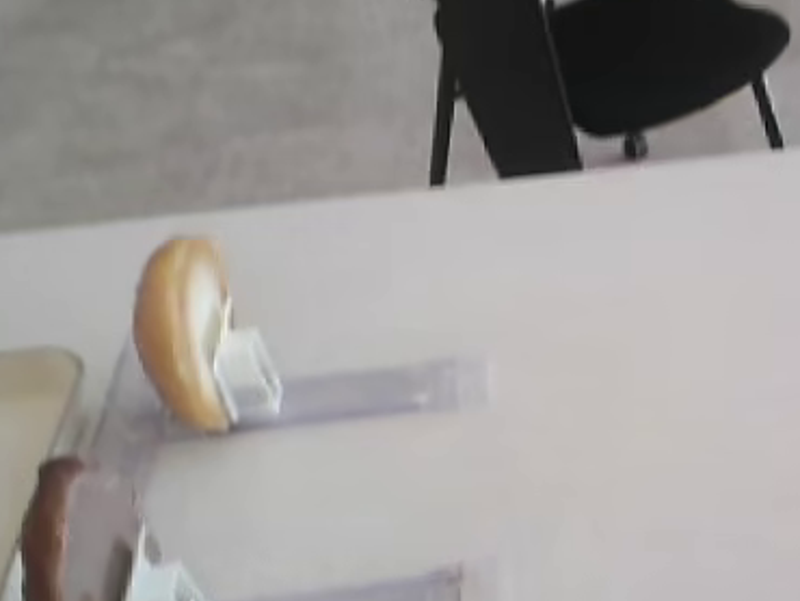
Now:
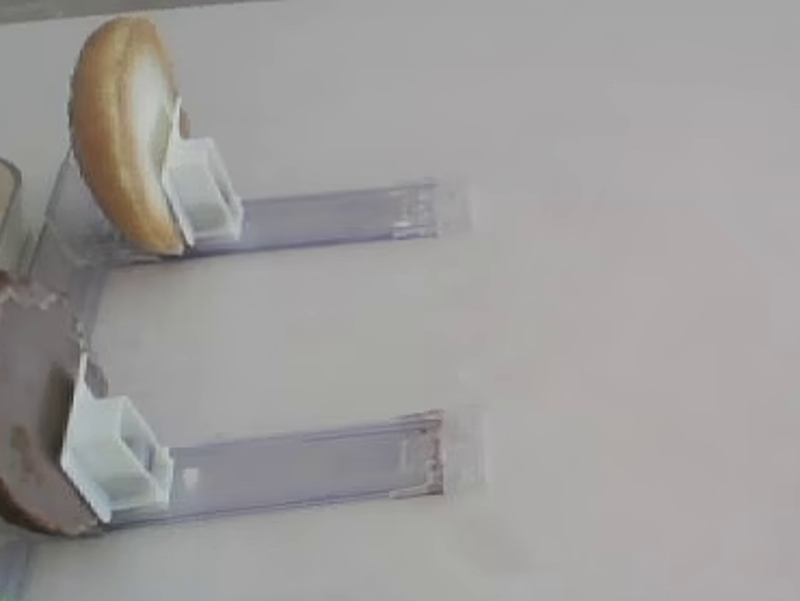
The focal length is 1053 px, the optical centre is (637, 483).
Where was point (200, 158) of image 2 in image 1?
[246, 347]
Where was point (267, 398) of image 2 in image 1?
[303, 558]
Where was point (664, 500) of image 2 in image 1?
out of view
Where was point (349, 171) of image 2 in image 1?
[377, 350]
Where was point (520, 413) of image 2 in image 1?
[533, 564]
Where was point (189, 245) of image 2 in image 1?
[233, 421]
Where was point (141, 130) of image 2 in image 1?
[196, 328]
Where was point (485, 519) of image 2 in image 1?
out of view
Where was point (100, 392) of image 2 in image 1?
[155, 559]
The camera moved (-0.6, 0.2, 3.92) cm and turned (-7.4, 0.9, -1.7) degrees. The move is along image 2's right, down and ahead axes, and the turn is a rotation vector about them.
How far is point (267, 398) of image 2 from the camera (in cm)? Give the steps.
In image 1: (303, 558)
Lens distortion: small
Without the rotation = (303, 558) rotated by (7.4, -0.9, 1.7) degrees = (285, 412)
Disparity in x = 285 - 267 = 18 px
Pixels from centre = 285 - 637 = -352 px
Depth = (focal length * move right - pixels from centre * move ahead) / disparity = (1053 * (-0.6) - (-352) * 3.92) / 18 = (-631.8 - (-1379.84)) / 18 = 748.04 / 18 = 41.6 cm
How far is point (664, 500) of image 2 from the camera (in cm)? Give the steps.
In image 1: out of view, so can't triangulate
Estimated depth ≈ 39.1 cm
